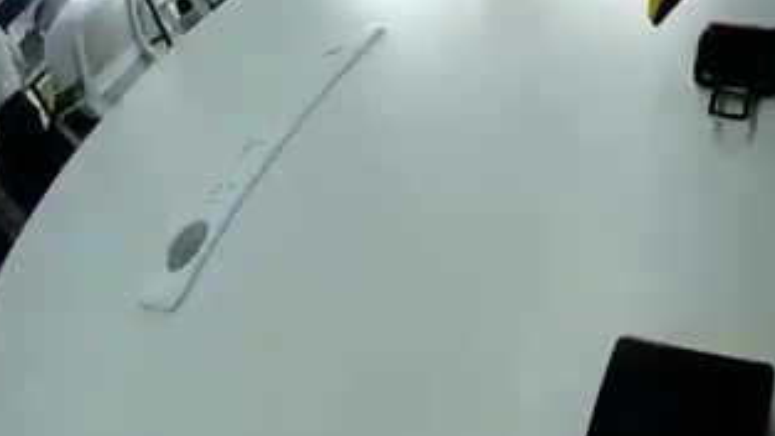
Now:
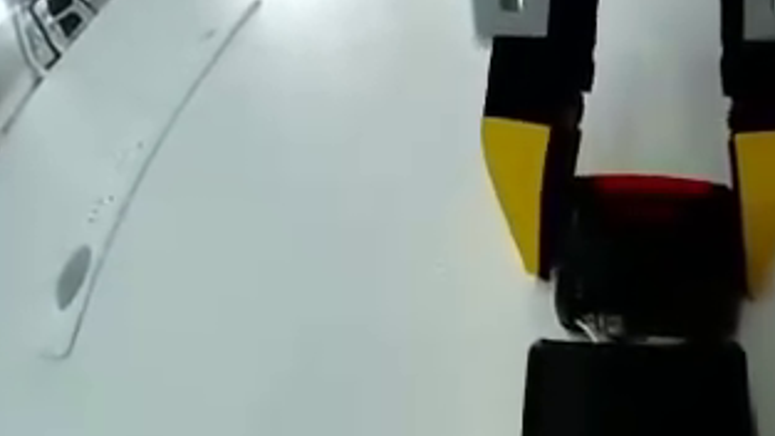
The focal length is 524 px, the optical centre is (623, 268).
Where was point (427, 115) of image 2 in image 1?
[535, 157]
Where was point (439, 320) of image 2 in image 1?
[528, 328]
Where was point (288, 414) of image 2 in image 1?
[387, 386]
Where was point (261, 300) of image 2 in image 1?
[375, 292]
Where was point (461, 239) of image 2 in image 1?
[554, 265]
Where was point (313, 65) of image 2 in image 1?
[435, 97]
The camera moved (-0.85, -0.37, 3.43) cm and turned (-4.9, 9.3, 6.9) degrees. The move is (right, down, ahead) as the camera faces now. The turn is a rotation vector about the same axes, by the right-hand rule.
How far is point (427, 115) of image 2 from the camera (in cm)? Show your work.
In image 1: (535, 157)
Lens distortion: too large to triangulate
Depth ≈ 20.3 cm
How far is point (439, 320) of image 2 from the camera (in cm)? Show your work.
In image 1: (528, 328)
Lens distortion: too large to triangulate
Depth ≈ 15.6 cm
